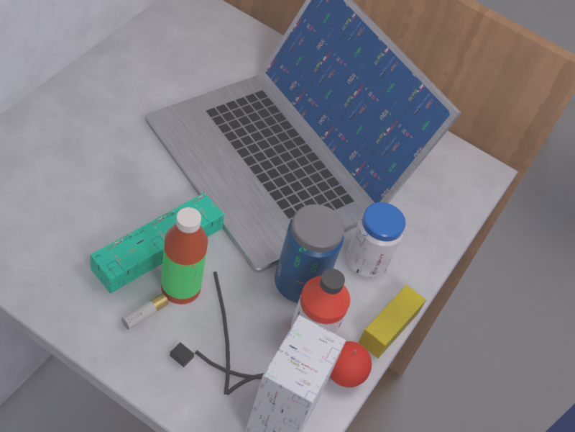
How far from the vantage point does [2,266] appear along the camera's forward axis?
1133 millimetres

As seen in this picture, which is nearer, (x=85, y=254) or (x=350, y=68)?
(x=85, y=254)

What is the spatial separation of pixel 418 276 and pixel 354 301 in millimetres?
113

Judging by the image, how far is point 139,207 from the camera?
1230mm

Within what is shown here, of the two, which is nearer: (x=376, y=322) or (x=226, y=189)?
(x=376, y=322)

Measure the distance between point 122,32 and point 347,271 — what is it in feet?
1.941

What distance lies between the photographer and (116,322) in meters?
1.112

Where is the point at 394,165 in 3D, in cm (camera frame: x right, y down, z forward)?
(16.1, -7.6, 125.4)

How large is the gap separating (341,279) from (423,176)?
1.270 ft

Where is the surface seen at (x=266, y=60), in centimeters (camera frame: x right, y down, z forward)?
(-3.7, -27.3, 146.3)

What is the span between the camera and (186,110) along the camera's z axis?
4.412ft

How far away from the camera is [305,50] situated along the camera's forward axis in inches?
53.32

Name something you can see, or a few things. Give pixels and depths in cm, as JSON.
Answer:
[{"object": "laptop", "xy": [307, 129], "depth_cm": 136.1}, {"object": "battery", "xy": [144, 311], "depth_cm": 110.8}, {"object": "box", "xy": [147, 245], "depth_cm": 114.8}]

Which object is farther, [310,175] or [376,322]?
[310,175]

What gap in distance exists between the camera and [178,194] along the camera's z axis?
1.256 meters

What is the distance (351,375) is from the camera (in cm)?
107.0

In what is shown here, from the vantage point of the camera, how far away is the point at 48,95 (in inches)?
52.43

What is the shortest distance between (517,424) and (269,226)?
1163mm
